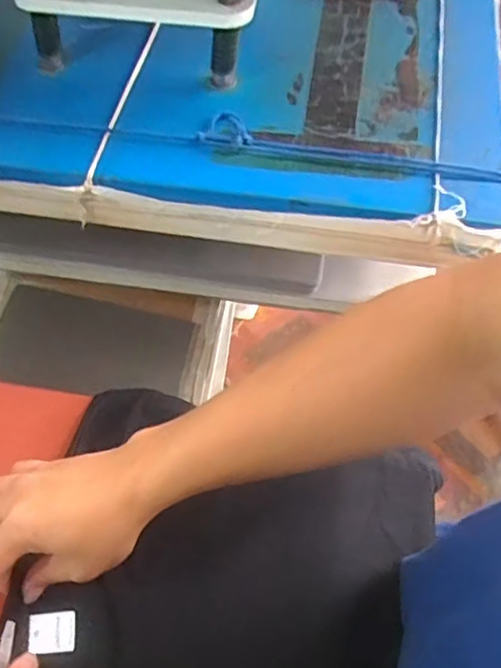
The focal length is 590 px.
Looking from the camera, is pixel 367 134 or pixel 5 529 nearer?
pixel 5 529

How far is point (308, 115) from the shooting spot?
50.9 centimetres

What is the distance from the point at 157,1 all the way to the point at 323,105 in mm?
153

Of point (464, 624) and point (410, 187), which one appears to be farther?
point (410, 187)

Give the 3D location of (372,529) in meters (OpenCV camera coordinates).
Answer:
(0.089, 0.149, 0.448)

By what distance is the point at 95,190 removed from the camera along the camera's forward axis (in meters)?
0.460

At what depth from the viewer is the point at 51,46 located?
1.678 feet

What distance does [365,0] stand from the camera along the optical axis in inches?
23.66

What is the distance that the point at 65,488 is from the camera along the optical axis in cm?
34.2

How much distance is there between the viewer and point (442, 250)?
19.01 inches

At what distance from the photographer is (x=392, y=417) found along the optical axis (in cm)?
34.1

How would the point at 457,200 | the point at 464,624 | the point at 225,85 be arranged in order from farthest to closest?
the point at 225,85
the point at 457,200
the point at 464,624

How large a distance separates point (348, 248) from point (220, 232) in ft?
0.332

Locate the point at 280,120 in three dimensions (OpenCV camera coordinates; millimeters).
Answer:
(19, -167, 505)

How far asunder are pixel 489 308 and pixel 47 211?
350mm

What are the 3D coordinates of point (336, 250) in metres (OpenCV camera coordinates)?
(0.064, -0.062, 0.495)

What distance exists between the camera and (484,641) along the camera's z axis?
11.42 inches

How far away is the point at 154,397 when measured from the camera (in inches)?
19.26

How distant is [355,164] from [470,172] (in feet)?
0.274

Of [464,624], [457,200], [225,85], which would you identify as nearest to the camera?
[464,624]

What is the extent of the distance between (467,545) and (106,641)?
240 mm

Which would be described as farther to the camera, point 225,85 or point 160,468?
point 225,85

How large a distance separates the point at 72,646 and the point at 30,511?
109mm
